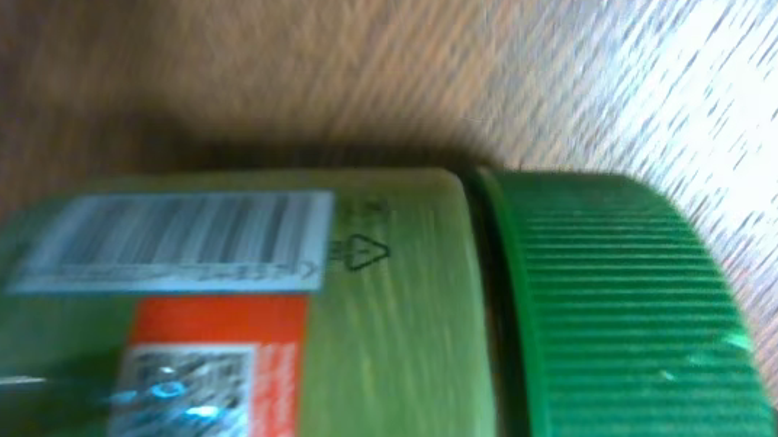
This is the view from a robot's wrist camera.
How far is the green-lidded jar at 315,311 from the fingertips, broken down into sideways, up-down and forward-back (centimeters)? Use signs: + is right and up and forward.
-0.8, +3.3, -2.5
